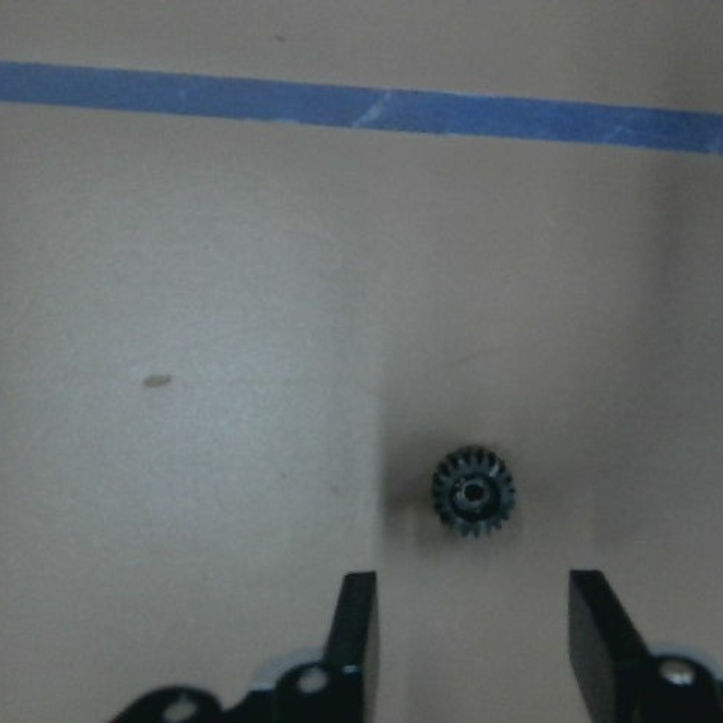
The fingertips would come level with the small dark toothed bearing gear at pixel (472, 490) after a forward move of 2.7 cm.
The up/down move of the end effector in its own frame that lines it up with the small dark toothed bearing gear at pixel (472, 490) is 2.1 cm up.
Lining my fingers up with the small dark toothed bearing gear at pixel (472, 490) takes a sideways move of 0.2 cm to the right.
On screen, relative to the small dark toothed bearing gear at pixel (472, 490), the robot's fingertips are lower.
